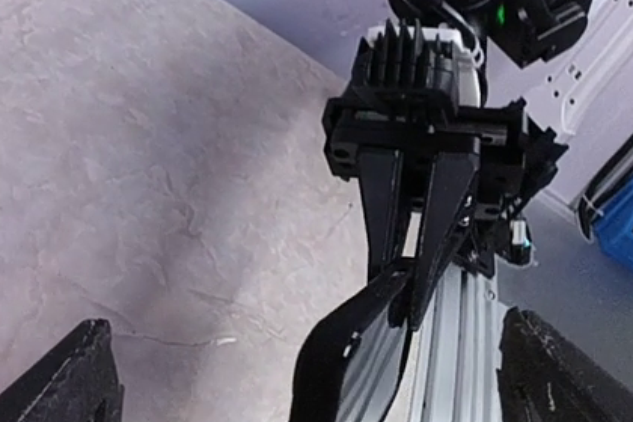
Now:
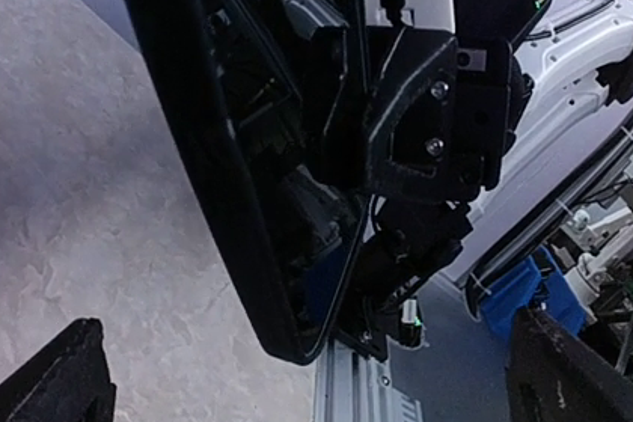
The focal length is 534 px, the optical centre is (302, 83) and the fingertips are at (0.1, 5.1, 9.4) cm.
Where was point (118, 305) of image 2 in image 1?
[249, 236]
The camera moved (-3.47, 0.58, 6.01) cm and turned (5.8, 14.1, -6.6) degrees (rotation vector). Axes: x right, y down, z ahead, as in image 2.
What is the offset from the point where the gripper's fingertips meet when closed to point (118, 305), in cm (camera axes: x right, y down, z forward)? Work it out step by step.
Same point in image 1: (249, 236)
Lens distortion: too large to triangulate
Estimated depth ≈ 30.9 cm
Right of the camera ≈ -11.8 cm
Down from the camera ≈ 14.2 cm
Offset = (right, down, depth) - fingertips = (-11.8, 14.2, 30.9) - (0.1, 5.1, 9.4) = (-11.9, 9.1, 21.5) cm
Is that point where the fingertips would close? no
